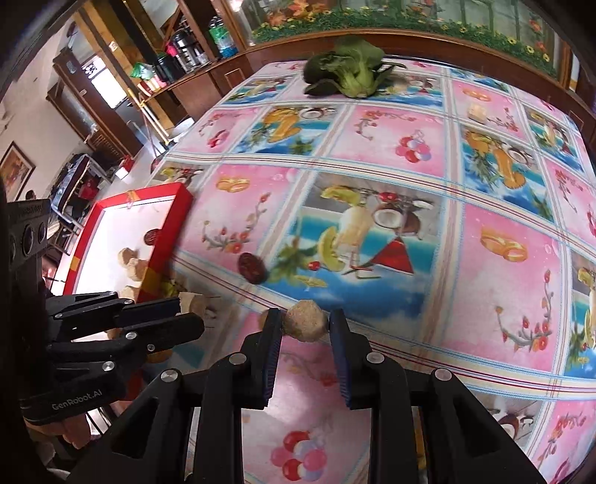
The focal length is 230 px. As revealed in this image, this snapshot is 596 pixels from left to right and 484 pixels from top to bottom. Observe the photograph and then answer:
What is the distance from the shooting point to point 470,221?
158 millimetres

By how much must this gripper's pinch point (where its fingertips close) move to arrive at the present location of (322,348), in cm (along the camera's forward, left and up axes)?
(2.2, -1.2, -2.8)

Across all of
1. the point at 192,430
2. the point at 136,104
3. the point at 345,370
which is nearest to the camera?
the point at 345,370

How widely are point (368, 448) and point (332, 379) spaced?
0.060m

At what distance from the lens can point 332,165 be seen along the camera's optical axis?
0.224 m

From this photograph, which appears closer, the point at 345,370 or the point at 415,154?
the point at 345,370

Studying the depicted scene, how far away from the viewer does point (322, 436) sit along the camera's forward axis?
0.398 feet

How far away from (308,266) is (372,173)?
0.367 ft

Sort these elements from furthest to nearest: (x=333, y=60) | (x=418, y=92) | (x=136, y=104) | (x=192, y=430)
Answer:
(x=136, y=104)
(x=418, y=92)
(x=333, y=60)
(x=192, y=430)

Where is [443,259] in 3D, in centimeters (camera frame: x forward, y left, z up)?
(15.4, -10.7, -0.2)

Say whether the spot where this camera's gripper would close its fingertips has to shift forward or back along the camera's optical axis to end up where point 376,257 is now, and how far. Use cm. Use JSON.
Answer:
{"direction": "forward", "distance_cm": 4.1}

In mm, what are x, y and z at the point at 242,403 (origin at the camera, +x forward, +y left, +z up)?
(64, 21, -50)

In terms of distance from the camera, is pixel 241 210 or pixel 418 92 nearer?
pixel 241 210

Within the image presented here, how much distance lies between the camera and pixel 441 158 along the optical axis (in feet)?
0.636

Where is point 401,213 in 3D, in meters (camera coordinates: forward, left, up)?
(0.179, -0.082, 0.036)

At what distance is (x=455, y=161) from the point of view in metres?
0.188

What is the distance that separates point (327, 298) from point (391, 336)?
0.054 m

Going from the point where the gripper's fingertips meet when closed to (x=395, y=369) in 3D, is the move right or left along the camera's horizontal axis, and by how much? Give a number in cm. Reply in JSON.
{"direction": "right", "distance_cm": 3.1}

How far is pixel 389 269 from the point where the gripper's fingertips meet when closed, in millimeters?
76

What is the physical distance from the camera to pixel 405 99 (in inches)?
10.14

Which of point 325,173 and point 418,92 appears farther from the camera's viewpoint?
point 418,92

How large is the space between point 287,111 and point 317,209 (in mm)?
212

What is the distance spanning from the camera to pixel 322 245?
18.6 centimetres

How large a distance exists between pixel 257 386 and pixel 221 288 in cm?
14.0

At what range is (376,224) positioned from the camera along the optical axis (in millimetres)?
182

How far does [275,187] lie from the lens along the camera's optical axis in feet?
0.755

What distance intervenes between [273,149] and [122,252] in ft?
0.754
